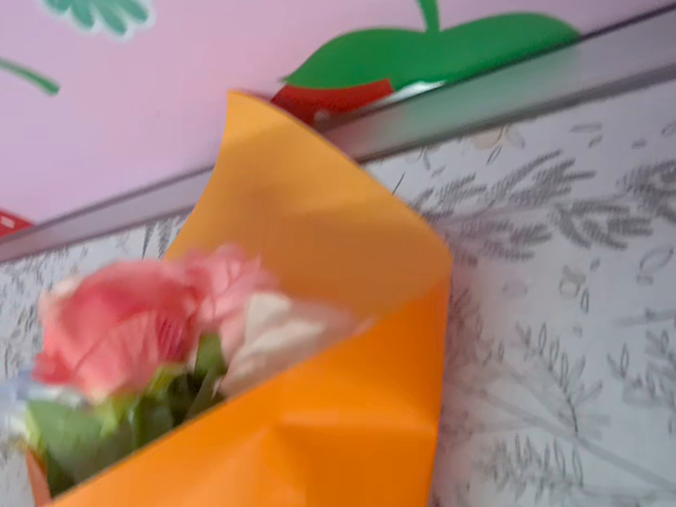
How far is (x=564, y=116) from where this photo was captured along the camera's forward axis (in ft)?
0.764

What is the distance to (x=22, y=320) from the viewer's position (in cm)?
41.7

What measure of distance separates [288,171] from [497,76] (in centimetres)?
9.5

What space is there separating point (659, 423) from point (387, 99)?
17.2cm

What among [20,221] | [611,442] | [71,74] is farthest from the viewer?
[20,221]

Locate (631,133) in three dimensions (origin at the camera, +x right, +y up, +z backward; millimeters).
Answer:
(92, 35, -220)

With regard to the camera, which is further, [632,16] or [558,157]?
[632,16]

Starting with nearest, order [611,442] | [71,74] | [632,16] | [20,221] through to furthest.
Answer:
[611,442] → [632,16] → [71,74] → [20,221]

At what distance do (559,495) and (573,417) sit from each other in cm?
2.4

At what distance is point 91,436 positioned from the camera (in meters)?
0.224

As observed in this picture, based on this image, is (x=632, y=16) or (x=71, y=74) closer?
(x=632, y=16)

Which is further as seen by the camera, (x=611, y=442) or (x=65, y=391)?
(x=65, y=391)

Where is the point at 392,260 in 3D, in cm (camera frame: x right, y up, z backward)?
(2.0, -0.4, -24.6)

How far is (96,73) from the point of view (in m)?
0.284

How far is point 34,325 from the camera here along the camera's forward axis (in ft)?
1.323

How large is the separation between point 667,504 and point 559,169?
4.24 inches

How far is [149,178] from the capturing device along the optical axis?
37.6cm

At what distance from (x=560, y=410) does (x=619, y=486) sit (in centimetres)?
2.6

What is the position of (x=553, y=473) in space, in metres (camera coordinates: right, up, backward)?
(0.067, -0.068, -0.194)

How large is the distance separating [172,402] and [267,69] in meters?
0.155

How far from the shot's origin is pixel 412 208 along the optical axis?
253mm

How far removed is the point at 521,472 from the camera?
0.651 feet

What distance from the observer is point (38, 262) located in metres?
0.427
